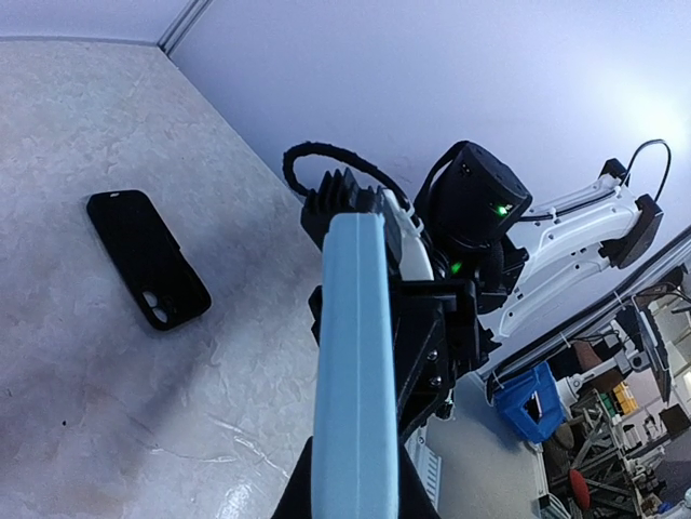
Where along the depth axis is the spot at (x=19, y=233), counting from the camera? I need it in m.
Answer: The estimated depth of the spot at (x=19, y=233) from the camera is 0.232 metres.
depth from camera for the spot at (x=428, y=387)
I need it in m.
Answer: The camera sees the spot at (x=428, y=387) at a depth of 0.198 metres.
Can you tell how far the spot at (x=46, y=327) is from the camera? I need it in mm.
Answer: From the viewpoint of this photo, the spot at (x=46, y=327) is 217 millimetres away.
